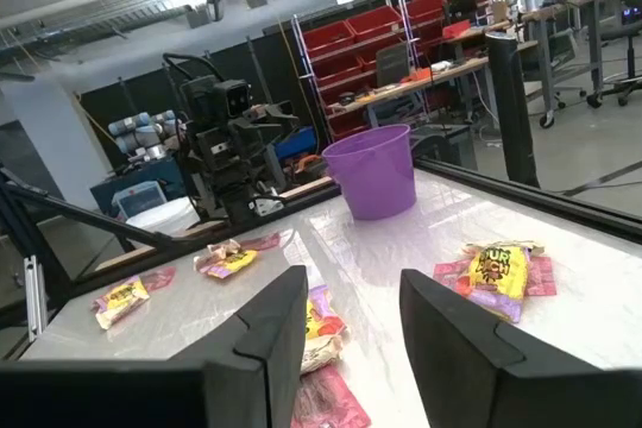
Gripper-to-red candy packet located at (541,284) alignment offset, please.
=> Move 19.0 cm right and 12.5 cm down to align with the red candy packet located at (541,284).
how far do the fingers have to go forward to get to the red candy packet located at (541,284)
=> 20.9 cm along the approach axis.
